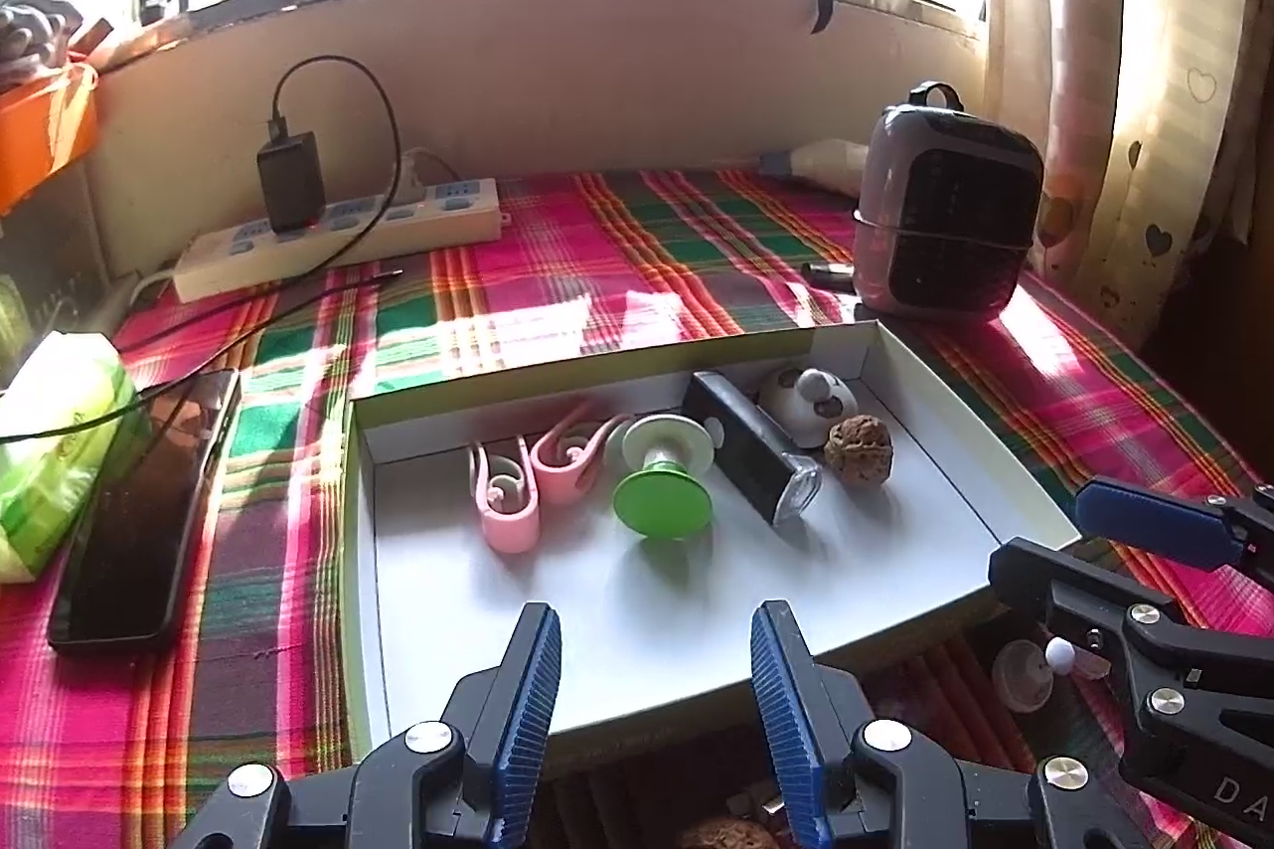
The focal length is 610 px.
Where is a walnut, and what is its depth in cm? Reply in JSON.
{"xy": [856, 444], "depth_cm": 22.7}
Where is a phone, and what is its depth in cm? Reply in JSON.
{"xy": [144, 534], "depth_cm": 19.0}
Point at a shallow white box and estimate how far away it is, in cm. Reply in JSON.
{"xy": [878, 570], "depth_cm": 21.5}
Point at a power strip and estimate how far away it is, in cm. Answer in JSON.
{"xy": [243, 255], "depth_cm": 34.3}
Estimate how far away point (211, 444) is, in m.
0.223
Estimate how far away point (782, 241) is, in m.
0.434
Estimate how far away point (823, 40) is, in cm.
48.2
